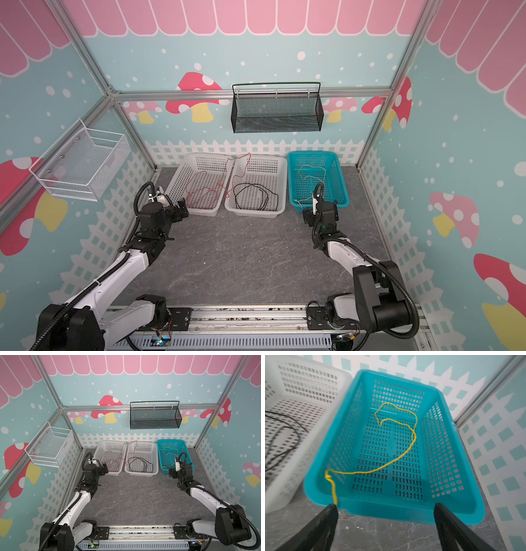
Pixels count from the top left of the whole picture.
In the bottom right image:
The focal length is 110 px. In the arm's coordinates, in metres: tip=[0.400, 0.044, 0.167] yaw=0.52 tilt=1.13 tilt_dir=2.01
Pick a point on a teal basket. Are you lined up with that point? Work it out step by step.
Teal basket: at (400, 513)
Spot straight below the gripper: (371, 528)
Error right in the picture ~ 0.029 m
Error up in the picture ~ 0.009 m
Picture right, in the arm's axes = (cos(yaw), sin(yaw)) = (cos(0.52), sin(0.52)) = (0.868, 0.497)
Picture up, in the arm's axes = (-sin(yaw), cos(yaw)) = (-0.497, 0.868)
Move = error right * picture right + error up * picture up = 0.029 * (0.868, 0.497) + 0.009 * (-0.497, 0.868) = (0.021, 0.022) m
Target = tip + move = (0.400, 0.044) + (0.021, 0.022) = (0.421, 0.066) m
Distance to move = sqrt(0.021**2 + 0.022**2) = 0.030 m
Lined up (within 0.02 m)? 0.030 >= 0.02, so no
